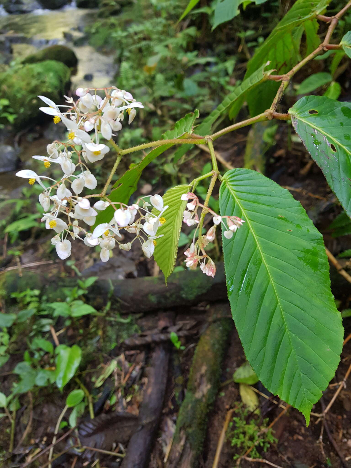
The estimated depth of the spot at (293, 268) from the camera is 11.3 inches.
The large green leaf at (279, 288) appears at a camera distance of 11.3 inches.
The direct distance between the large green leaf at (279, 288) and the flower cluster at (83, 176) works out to 7.6 inches.
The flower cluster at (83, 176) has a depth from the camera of 11.7 inches.
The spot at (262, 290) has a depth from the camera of 11.4 inches.
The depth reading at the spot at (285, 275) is 11.3 inches.
